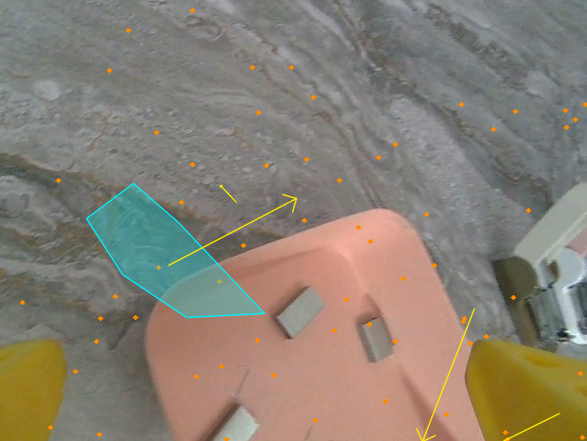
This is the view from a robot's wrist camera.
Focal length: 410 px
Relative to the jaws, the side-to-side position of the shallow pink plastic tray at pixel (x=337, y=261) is 0.039 m right.
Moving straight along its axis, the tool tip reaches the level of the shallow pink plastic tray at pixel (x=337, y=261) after 0.115 m.
